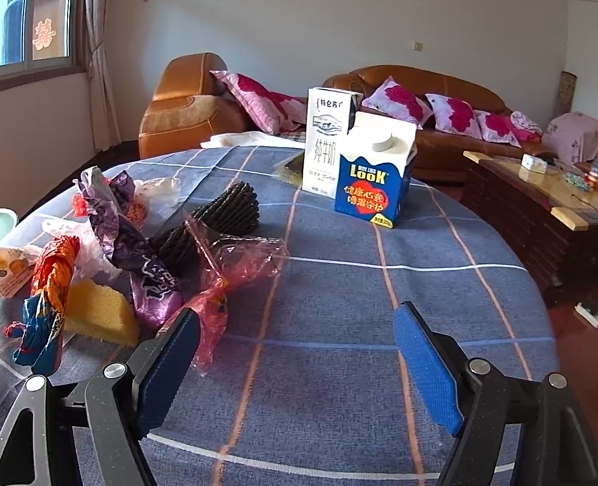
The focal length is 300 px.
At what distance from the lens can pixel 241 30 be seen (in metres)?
2.07

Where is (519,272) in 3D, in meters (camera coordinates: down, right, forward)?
(0.031, 0.211, 0.234)

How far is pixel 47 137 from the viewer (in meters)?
1.39

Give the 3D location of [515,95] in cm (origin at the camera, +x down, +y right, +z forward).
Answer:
(-165.7, 252.2, 252.1)

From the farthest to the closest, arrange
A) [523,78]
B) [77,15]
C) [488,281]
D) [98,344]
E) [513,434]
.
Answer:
[523,78] → [77,15] → [488,281] → [98,344] → [513,434]

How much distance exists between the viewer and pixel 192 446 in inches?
4.46

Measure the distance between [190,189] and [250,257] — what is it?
190 millimetres

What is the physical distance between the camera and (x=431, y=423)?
0.13 metres

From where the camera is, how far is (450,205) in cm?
34.7

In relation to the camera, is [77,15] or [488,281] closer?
[488,281]

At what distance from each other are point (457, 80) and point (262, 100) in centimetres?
210.5

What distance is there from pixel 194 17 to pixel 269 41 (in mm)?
699

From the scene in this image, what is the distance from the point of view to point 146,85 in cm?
214.3

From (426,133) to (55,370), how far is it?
2205mm

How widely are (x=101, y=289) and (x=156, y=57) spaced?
2707mm

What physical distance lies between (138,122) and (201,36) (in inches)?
37.46

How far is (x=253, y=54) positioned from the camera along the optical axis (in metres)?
2.21

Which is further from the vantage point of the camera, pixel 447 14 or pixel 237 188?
pixel 447 14

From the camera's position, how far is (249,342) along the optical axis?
18.2 centimetres

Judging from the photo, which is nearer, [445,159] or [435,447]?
[435,447]

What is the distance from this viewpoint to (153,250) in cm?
19.4

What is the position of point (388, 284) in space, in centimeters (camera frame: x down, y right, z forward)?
(3.3, 7.1, 23.2)

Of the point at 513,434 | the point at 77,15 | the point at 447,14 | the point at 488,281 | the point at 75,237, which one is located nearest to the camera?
the point at 513,434
